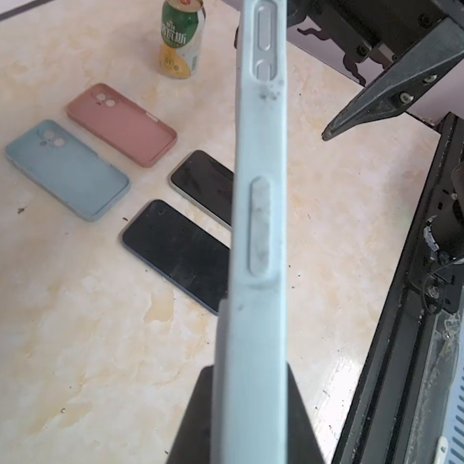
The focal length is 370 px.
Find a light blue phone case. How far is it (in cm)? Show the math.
Position in the image: (46, 153)
Endpoints: (23, 135), (113, 204)
Apparent span = sqrt((113 - 23)^2 + (204 - 135)^2) = 113 px
Real span: about 15.1 cm
Depth = focal length * real span / apparent span = 370 * 15.1 / 113 = 49.4 cm
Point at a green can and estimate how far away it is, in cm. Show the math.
Position in the image: (185, 7)
Endpoints: (161, 32), (202, 35)
Apparent span = sqrt((202 - 161)^2 + (35 - 32)^2) = 41 px
Real span: about 6.2 cm
Depth = focal length * real span / apparent span = 370 * 6.2 / 41 = 56.0 cm
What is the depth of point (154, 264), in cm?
41.3
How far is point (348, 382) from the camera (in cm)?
39.4
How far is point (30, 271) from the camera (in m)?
0.386
